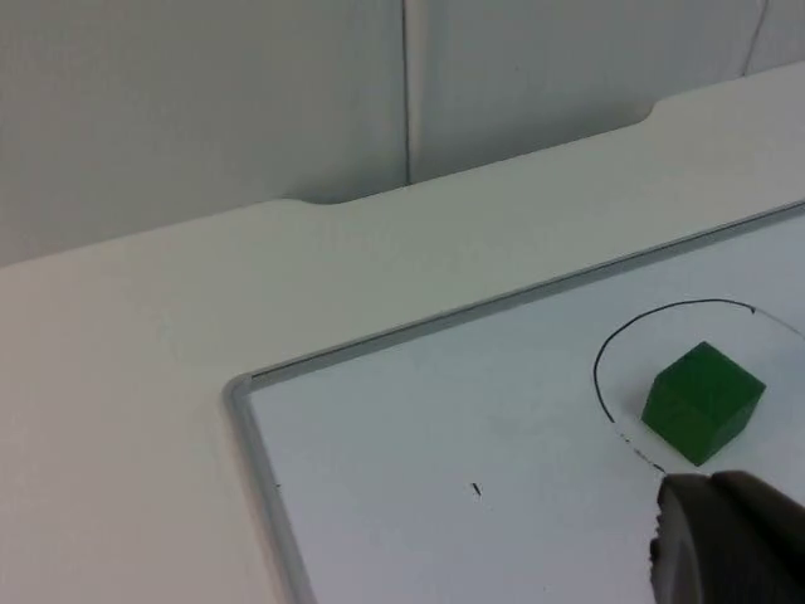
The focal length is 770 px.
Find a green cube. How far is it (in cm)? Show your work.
Pixel: (702, 399)
Endpoints: (668, 441), (734, 362)
Span in pixels = sqrt((734 - 668)^2 + (441 - 362)^2) = 103 px
True span: about 6.8 cm
Distance = focal length * true span / span in pixels = 770 * 6.8 / 103 = 50.8 cm
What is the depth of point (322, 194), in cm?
75.8
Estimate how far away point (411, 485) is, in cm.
51.0
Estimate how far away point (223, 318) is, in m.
0.615
